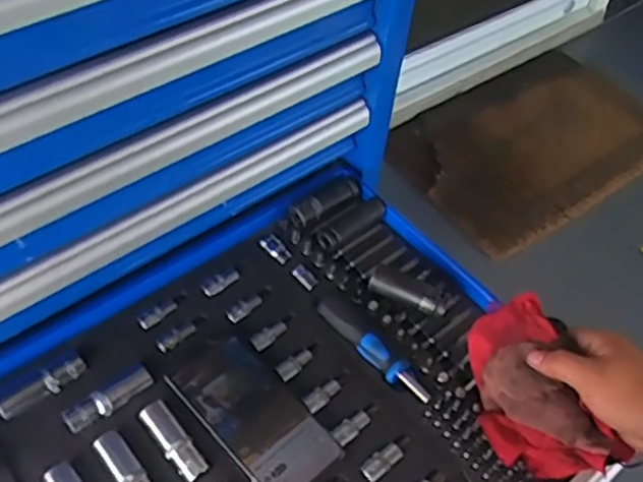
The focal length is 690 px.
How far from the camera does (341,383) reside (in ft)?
2.060

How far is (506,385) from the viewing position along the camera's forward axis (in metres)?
0.597

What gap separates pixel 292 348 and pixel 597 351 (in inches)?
10.51

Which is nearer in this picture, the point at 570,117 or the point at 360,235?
the point at 360,235

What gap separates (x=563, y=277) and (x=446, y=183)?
334 millimetres

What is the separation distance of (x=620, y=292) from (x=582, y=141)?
0.445 meters

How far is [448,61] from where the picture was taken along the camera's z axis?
1704mm

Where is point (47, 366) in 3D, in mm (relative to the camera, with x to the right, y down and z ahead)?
(-241, 110, 605)

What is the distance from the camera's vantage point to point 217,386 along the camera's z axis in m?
0.599

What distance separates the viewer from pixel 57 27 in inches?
19.14

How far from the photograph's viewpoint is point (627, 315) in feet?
4.621

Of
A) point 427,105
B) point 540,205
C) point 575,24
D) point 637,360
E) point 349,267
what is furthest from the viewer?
point 575,24

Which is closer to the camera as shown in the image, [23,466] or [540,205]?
[23,466]

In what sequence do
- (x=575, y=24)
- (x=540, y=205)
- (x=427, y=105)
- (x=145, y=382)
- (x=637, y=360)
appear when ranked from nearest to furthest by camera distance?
1. (x=637, y=360)
2. (x=145, y=382)
3. (x=540, y=205)
4. (x=427, y=105)
5. (x=575, y=24)

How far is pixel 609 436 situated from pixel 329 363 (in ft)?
0.804

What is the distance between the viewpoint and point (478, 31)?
5.545 feet

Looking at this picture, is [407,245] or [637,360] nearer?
[637,360]

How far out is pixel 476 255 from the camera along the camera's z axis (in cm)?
145.7

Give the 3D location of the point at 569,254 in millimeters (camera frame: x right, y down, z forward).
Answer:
(525, 29, 1460)

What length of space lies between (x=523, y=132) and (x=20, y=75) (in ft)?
4.754

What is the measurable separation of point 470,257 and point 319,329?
0.873 m

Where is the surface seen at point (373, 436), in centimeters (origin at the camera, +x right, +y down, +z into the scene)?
(4.6, 17.1, 59.9)

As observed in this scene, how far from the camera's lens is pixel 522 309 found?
0.589 meters
